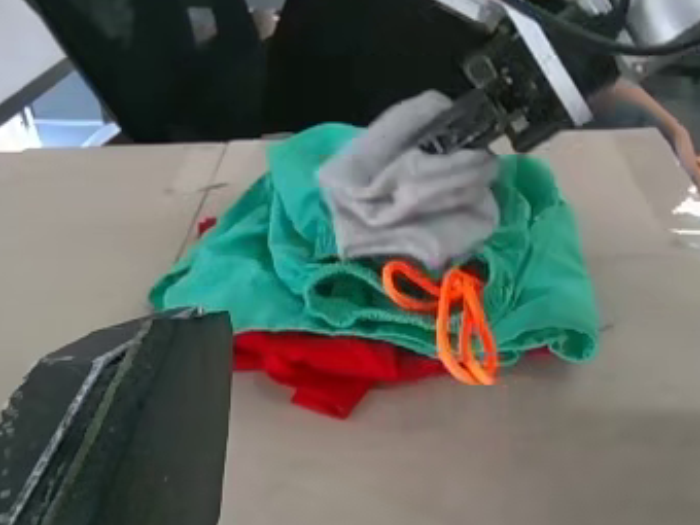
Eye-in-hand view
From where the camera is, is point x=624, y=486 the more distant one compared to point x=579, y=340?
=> Nope
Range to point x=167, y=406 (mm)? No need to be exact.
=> 78 millimetres
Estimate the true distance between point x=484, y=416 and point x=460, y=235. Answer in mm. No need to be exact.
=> 96 millimetres
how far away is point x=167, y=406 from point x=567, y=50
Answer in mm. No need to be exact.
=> 345 millimetres
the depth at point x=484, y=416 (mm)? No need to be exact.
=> 421 millimetres
